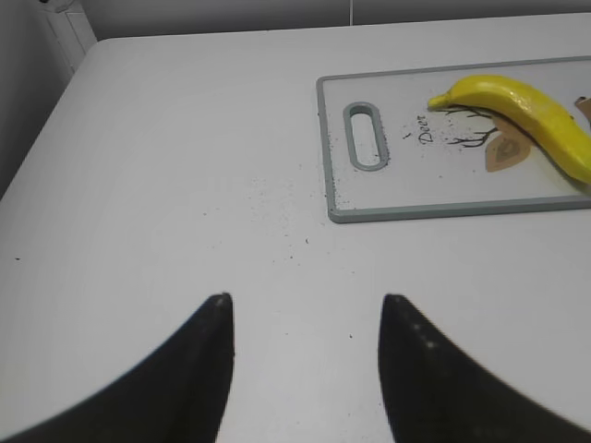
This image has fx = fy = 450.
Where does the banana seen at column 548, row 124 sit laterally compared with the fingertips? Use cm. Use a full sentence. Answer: Measured left/right from the fingertips, the banana seen at column 548, row 124 sits 23.8 cm right.
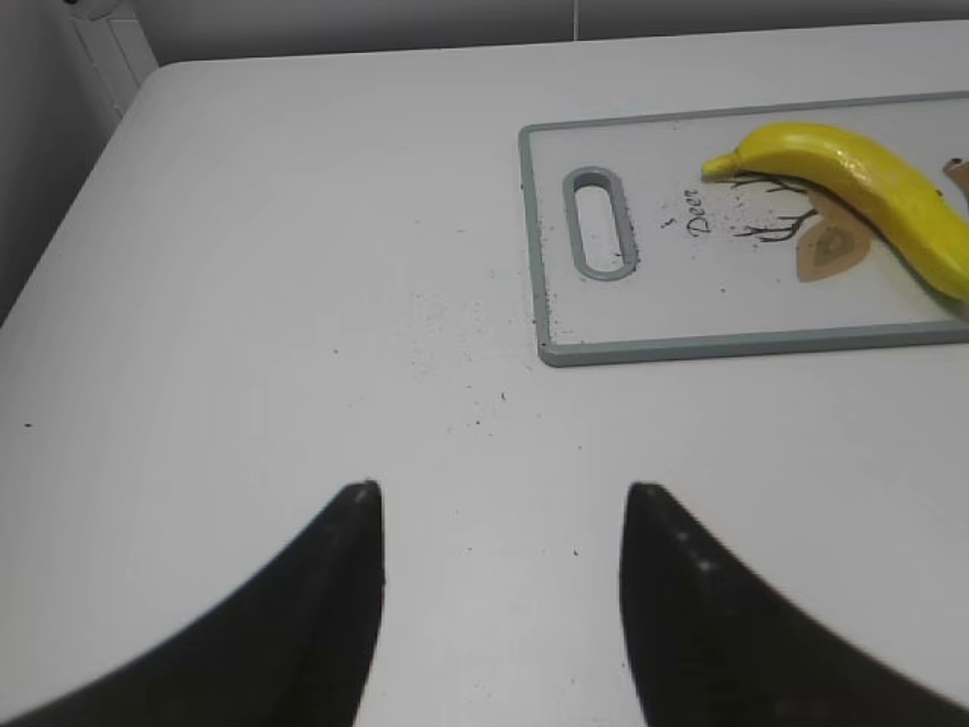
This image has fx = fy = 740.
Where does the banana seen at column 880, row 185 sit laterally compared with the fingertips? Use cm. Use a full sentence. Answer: Measured left/right from the fingertips, the banana seen at column 880, row 185 sits 23.2 cm right.
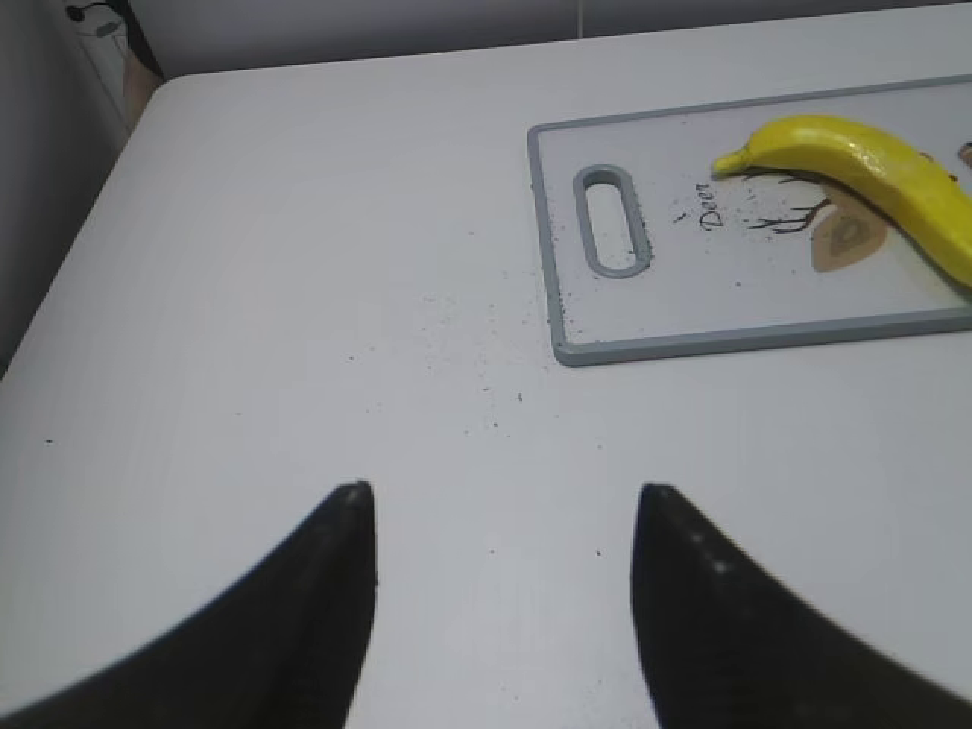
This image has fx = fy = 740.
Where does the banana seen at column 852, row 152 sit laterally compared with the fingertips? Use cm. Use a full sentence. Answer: Measured left/right from the fingertips, the banana seen at column 852, row 152 sits 22.0 cm right.
